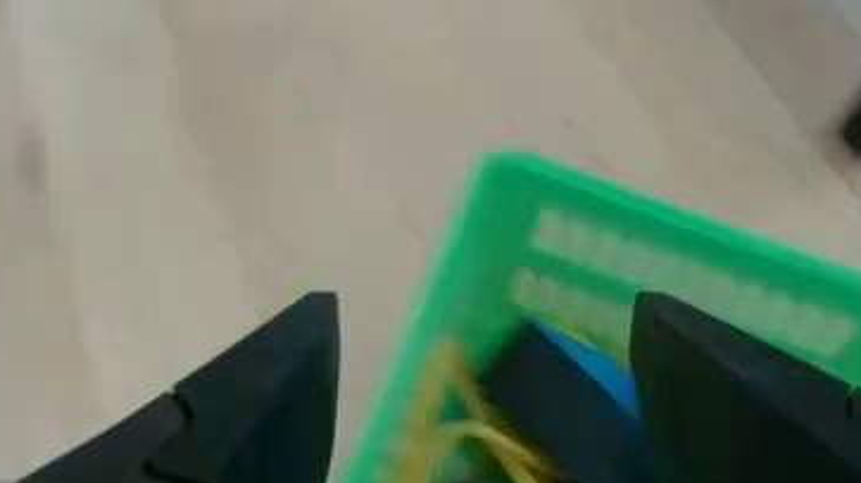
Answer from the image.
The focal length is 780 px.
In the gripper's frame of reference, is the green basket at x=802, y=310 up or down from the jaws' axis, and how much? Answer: 3.1 centimetres down.
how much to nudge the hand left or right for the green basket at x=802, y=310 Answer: 7.7 centimetres right.
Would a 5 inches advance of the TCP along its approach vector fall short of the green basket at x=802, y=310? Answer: No.
